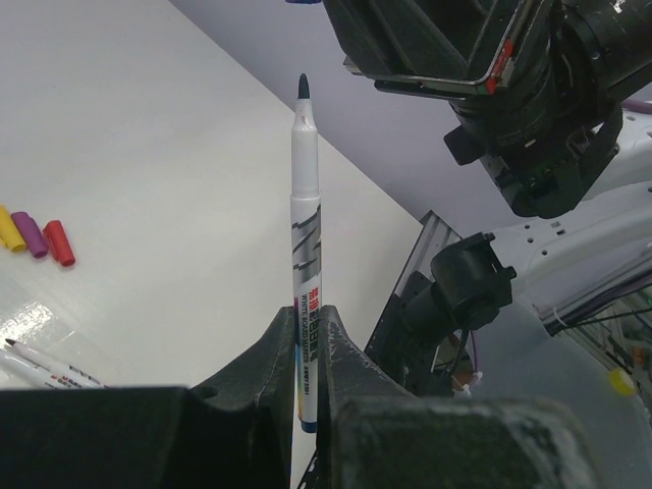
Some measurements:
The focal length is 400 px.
Prompt: Quick one: depth of the spot at x=349, y=291?
Response: roughly 50.4 centimeters

Prompt: is the spot at x=497, y=131 closer than 60 centimeters to the camera
Response: yes

Prompt: Estimate the distance from the camera to the spot at x=472, y=292.
Response: roughly 40.9 centimeters

